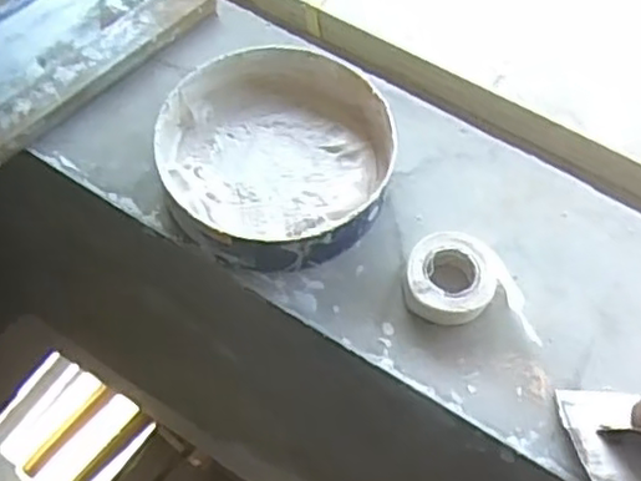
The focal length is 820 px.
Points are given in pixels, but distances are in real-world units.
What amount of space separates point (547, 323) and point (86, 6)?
0.395 meters

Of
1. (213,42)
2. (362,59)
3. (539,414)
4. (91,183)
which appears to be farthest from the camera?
(362,59)

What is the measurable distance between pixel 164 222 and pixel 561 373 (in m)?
0.257

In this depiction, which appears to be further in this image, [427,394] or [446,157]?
[446,157]

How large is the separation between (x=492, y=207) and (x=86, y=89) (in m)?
0.281

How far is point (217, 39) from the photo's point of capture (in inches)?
23.68

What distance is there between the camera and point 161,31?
0.580m

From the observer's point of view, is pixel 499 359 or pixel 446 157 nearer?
pixel 499 359

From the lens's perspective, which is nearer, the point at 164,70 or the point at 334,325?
the point at 334,325

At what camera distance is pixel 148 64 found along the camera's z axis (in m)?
0.583

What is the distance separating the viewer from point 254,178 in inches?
20.71

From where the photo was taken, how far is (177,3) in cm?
59.4

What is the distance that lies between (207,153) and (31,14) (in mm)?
190

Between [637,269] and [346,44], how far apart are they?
47.3cm

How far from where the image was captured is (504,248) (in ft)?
1.671

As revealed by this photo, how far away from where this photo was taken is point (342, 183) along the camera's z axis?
1.715 feet

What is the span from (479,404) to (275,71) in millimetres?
255

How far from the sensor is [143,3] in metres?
0.603

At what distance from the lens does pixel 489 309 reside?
0.488m

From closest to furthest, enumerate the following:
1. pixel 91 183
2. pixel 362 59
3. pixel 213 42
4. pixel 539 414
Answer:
pixel 539 414 < pixel 91 183 < pixel 213 42 < pixel 362 59

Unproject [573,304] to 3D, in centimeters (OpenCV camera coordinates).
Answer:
(15.3, 3.9, 49.6)

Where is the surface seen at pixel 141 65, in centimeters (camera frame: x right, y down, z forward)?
(-12.6, -12.3, 57.9)

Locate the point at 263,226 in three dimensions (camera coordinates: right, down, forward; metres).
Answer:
(-0.035, -0.009, 0.502)
